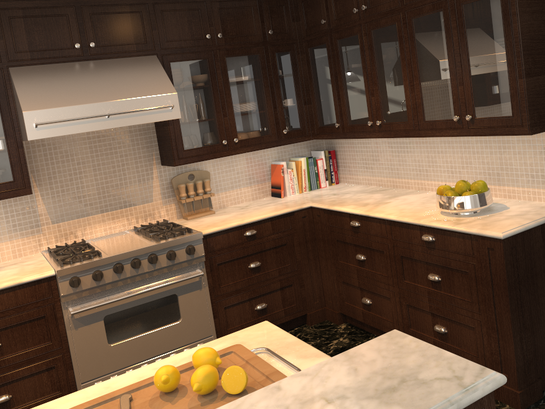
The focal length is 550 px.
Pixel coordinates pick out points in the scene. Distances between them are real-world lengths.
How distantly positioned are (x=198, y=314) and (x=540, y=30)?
105 inches

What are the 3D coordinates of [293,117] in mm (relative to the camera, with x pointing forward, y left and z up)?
(4348, -167, 696)

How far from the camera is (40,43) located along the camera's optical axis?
134 inches

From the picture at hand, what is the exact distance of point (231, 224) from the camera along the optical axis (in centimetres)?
381

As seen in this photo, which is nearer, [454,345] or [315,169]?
[454,345]

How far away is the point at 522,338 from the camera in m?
2.80

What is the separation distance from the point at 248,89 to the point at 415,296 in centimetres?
194

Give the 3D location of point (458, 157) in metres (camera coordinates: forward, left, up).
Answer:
(3.56, -1.22, 0.31)

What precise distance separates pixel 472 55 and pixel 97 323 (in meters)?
2.69

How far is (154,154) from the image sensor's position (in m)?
4.13

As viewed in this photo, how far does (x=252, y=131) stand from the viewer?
4.18 m

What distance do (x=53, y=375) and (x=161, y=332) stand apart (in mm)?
660

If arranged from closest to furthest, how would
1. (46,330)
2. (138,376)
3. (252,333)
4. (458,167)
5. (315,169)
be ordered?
(138,376) → (252,333) → (46,330) → (458,167) → (315,169)

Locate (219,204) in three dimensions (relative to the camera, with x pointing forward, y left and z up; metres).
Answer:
(4.42, 0.42, 0.00)

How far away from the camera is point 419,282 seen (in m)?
3.29

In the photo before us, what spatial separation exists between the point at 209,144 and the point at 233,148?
0.19 meters

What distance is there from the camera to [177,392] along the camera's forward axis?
1.60m

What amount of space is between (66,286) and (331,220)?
5.86 ft

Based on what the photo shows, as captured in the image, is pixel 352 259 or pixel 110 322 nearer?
pixel 110 322

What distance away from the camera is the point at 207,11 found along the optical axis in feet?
12.8

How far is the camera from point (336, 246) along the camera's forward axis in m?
3.97

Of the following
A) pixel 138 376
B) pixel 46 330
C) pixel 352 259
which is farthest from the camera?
pixel 352 259

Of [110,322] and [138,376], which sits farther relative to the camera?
[110,322]
